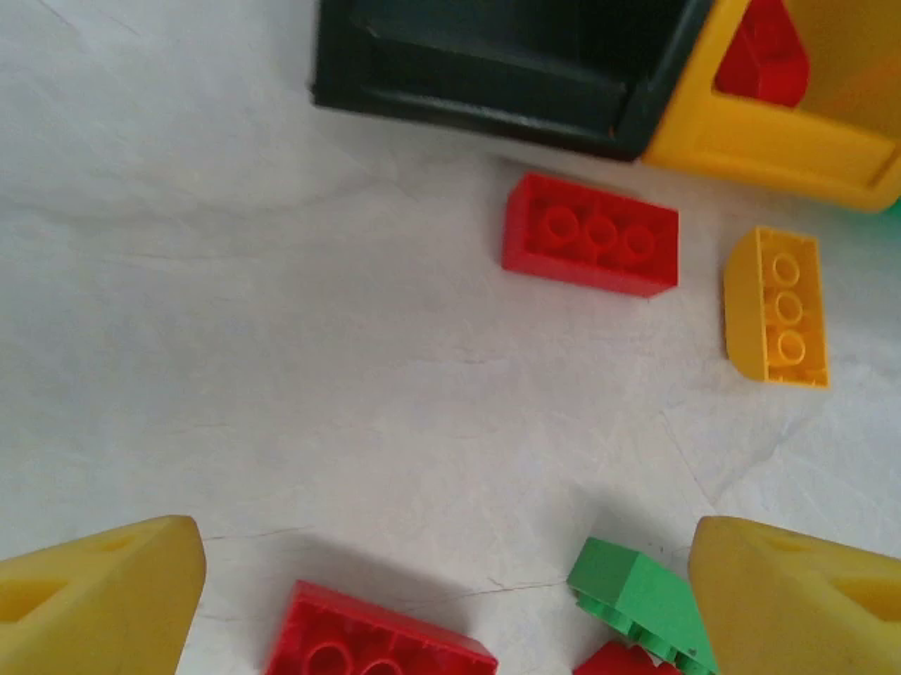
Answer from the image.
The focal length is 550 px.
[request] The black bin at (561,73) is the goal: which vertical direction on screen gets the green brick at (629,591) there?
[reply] up
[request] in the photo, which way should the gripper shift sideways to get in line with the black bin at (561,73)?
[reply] right
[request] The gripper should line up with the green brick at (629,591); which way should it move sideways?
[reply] right
